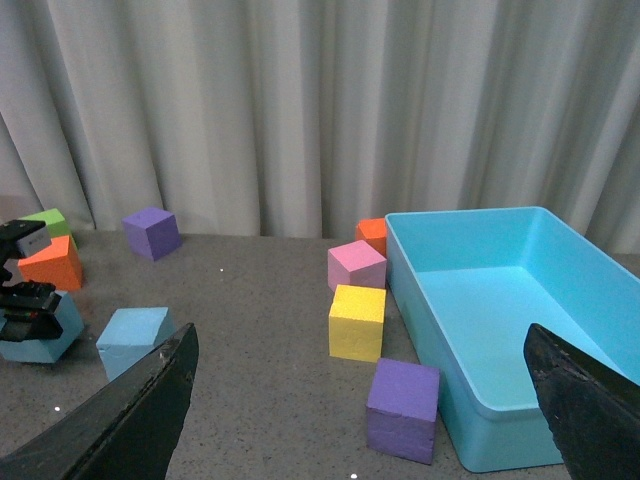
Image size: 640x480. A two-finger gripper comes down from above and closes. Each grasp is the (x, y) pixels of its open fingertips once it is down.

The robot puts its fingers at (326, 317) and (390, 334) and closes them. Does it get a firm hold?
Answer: Yes

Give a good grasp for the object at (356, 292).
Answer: [[325, 322], [388, 324]]

